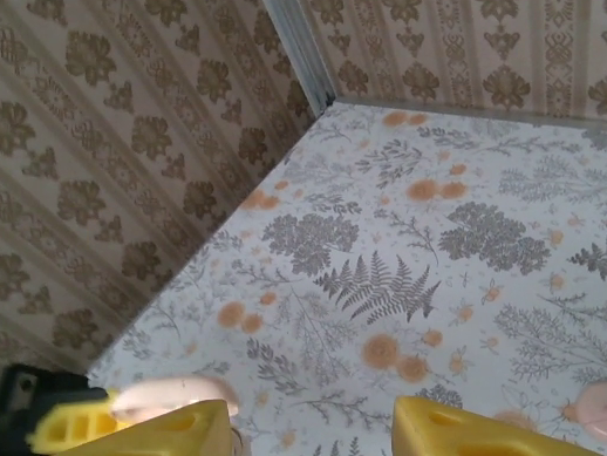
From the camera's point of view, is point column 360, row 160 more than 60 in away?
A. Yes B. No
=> B
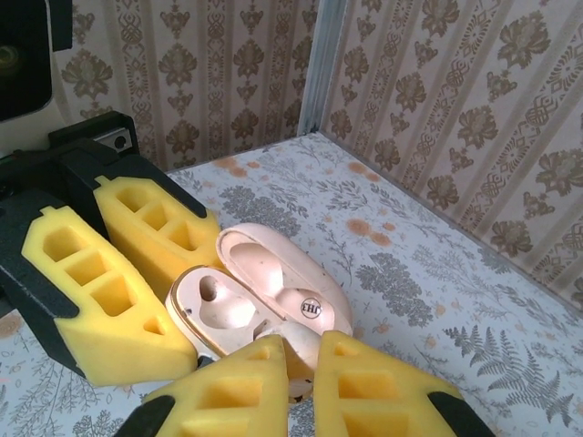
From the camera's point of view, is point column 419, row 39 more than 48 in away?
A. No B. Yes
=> A
